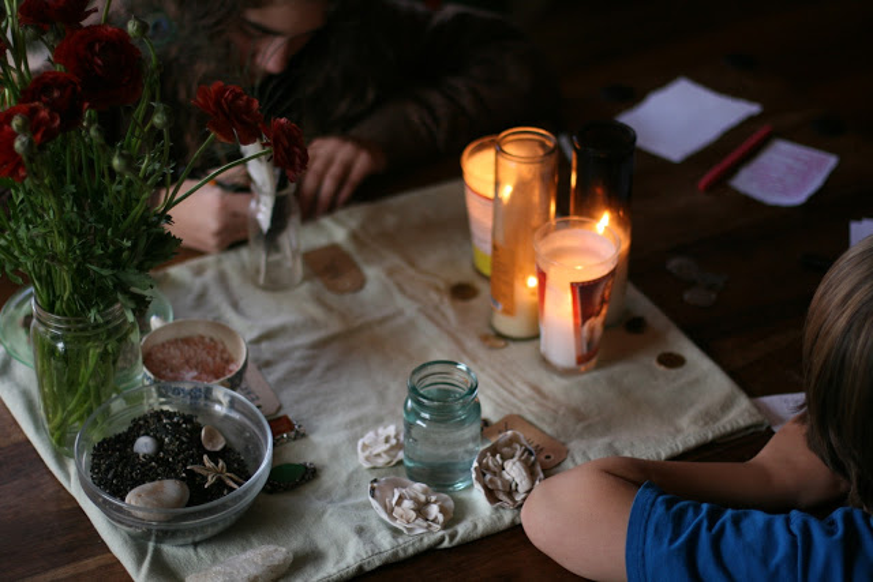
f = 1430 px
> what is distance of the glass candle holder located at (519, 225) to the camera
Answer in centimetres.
The camera is 127.0 centimetres from the glass candle holder located at (519, 225).
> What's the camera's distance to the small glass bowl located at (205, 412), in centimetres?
That's 118.6 centimetres.
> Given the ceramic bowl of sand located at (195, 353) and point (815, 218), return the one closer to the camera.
the ceramic bowl of sand located at (195, 353)
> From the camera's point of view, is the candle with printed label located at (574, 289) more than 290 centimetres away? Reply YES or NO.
NO
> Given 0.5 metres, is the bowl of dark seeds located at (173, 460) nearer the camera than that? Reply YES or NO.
NO
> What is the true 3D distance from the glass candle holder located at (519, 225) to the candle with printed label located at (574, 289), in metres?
Around 0.092 metres.
